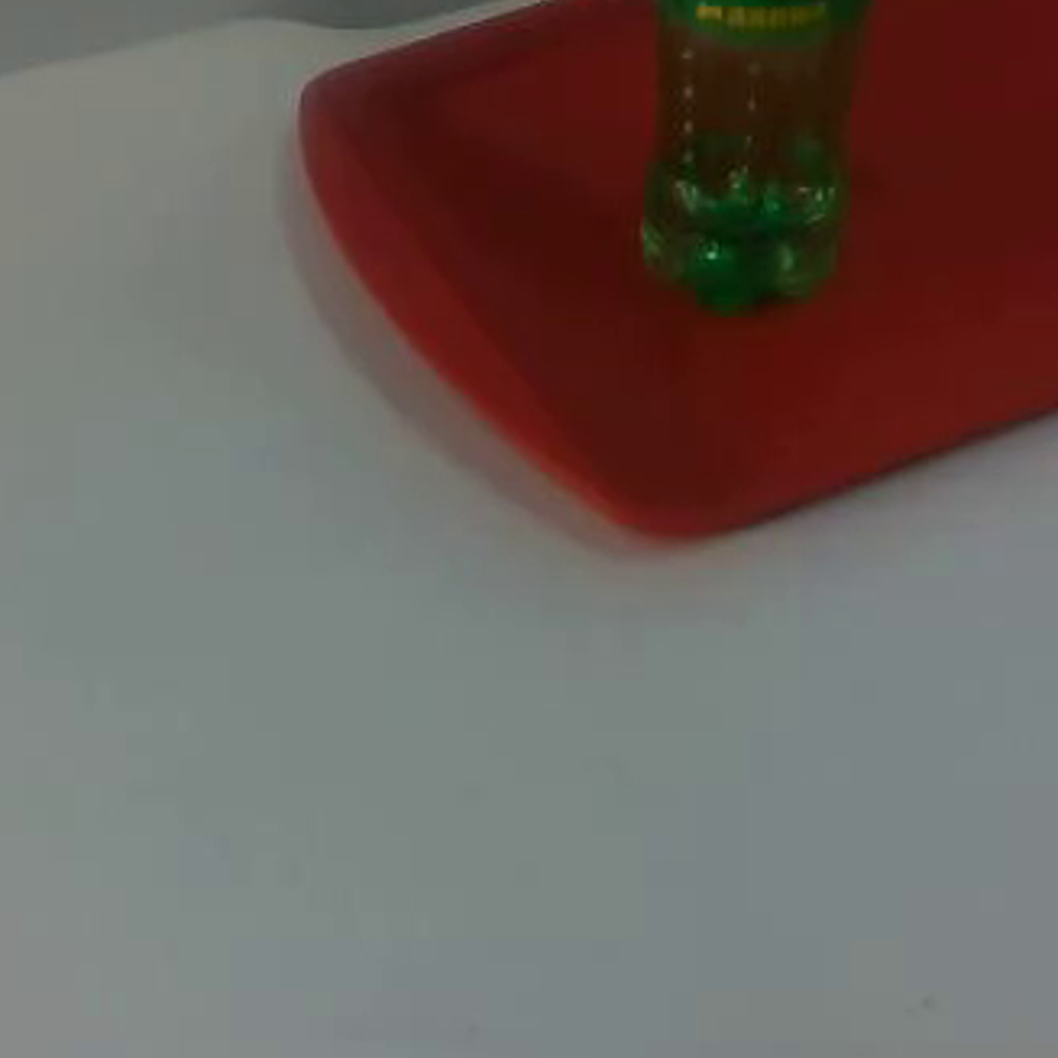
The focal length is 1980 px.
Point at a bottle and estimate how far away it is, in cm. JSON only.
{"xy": [755, 27], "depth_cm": 53.7}
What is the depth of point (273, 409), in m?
0.606
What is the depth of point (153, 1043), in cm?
46.3
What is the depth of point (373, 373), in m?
0.614
